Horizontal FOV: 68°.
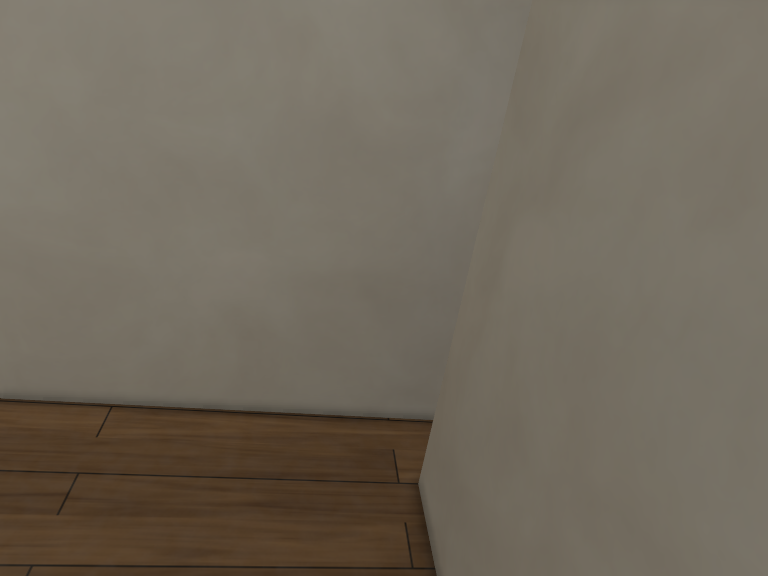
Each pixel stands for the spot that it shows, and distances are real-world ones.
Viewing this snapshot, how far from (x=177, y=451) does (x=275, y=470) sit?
250mm

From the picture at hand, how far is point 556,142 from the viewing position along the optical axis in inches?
31.99

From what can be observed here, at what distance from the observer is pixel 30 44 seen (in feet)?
3.69

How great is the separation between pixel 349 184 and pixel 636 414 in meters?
0.90

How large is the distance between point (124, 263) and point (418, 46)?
0.84 metres

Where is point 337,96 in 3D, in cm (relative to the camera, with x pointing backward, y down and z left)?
(-122.9, -41.4, 10.1)

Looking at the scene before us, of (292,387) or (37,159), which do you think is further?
(292,387)

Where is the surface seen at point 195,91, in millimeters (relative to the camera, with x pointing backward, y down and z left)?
(-1196, -413, 397)

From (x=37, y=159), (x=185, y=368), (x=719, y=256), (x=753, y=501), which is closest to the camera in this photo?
(x=753, y=501)

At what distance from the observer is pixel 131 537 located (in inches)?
46.71

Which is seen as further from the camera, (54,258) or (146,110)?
(54,258)

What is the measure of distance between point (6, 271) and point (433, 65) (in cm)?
109.1

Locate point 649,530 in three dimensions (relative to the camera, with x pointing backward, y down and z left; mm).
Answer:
(-540, 230, -252)

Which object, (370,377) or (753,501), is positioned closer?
(753,501)

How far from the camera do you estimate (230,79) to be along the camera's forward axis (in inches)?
46.92

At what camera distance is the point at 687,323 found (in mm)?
512

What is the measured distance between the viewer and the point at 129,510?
4.082 ft

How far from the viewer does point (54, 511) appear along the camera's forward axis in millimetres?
1215

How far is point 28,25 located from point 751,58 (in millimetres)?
1230

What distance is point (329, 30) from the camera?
1.17 meters

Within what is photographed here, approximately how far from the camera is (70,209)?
4.209 feet

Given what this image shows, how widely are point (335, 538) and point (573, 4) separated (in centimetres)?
112.1

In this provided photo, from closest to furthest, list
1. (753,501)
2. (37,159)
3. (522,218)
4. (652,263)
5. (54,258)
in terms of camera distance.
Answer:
(753,501) → (652,263) → (522,218) → (37,159) → (54,258)
